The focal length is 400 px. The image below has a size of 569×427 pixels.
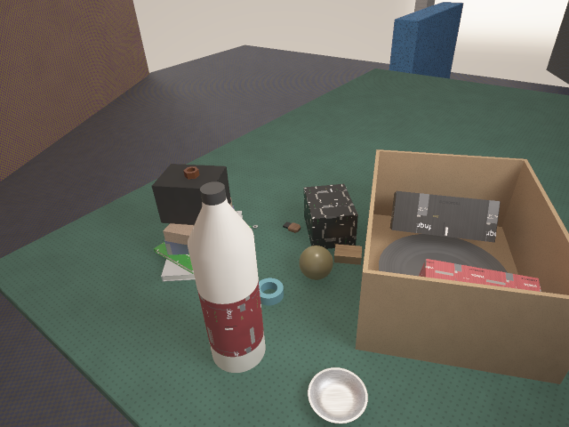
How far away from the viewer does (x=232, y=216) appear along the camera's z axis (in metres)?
0.50

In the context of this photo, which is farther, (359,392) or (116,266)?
(116,266)

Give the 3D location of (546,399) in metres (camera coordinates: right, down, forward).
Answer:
(0.375, 0.267, 0.570)

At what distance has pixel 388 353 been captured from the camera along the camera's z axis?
640 millimetres

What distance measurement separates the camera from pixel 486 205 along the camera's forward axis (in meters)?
0.78

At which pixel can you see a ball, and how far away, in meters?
(316, 262), 0.749 meters

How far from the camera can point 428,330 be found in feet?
1.94

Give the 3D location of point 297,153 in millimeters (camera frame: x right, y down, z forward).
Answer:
(41, -190, 1262)

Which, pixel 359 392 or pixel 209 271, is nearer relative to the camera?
pixel 209 271

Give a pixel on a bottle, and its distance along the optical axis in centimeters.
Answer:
(227, 282), 51.8 centimeters

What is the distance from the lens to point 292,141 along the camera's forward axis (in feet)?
4.38

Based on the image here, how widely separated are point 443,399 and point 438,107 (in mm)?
1244

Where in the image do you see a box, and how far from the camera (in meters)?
(444, 216), 0.798 meters

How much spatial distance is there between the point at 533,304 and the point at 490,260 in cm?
28.8

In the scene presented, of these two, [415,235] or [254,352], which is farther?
[415,235]

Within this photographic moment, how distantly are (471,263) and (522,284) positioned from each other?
0.19 metres

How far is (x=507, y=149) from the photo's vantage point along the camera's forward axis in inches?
48.40

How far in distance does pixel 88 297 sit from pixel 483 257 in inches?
30.91

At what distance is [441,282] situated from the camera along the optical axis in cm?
53.5

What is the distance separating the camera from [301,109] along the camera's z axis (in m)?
1.58
